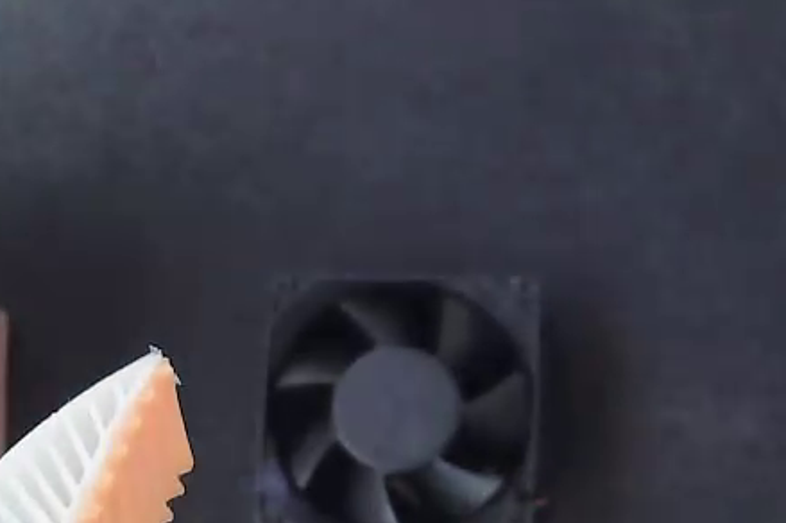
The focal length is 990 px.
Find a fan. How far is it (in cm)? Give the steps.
Location: (400, 403)
Edge pixels: (269, 410), (530, 410)
Span in pixels = 530 - 269 = 261 px
True span ≈ 8.8 cm
Depth = focal length × true span / span in pixels = 990 × 8.8 / 261 = 33.4 cm
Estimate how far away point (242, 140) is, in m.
0.383
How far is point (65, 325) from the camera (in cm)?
36.4
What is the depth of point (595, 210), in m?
0.365
